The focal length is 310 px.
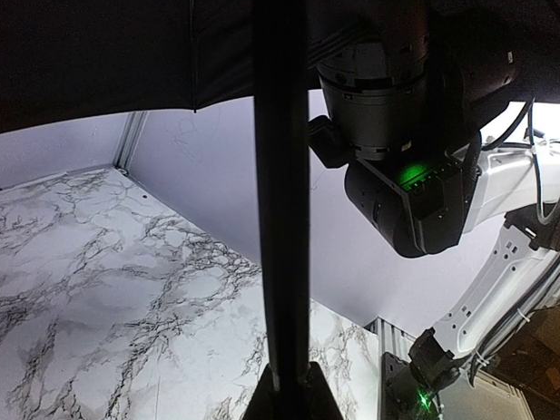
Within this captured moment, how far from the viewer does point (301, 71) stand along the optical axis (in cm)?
4.4

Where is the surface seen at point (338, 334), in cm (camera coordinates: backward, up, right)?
(-52.3, -22.8, 10.7)

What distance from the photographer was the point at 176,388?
0.292 m

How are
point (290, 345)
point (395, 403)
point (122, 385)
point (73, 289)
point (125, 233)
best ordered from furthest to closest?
1. point (125, 233)
2. point (395, 403)
3. point (73, 289)
4. point (122, 385)
5. point (290, 345)

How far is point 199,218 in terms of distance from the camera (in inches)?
27.24

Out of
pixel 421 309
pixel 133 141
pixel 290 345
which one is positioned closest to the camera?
pixel 290 345

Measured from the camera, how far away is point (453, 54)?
0.126 meters

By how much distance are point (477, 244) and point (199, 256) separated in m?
0.566

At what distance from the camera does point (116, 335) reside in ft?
1.021

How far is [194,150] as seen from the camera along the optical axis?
0.657m

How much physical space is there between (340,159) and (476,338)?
1.127ft

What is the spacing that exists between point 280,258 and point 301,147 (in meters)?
0.019

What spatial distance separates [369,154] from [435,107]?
0.170 ft

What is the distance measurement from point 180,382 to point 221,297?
179 millimetres

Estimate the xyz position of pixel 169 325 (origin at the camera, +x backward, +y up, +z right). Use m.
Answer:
(-0.370, -0.152, -0.148)

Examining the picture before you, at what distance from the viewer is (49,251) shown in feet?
1.157

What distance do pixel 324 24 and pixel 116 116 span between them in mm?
666

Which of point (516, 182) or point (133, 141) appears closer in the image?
point (516, 182)

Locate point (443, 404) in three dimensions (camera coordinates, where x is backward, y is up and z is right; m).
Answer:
(-0.448, -0.373, 0.312)

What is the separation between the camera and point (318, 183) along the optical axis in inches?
23.75

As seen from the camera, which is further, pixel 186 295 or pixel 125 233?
pixel 125 233

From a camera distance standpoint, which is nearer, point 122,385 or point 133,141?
point 122,385

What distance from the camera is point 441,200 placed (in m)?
0.145
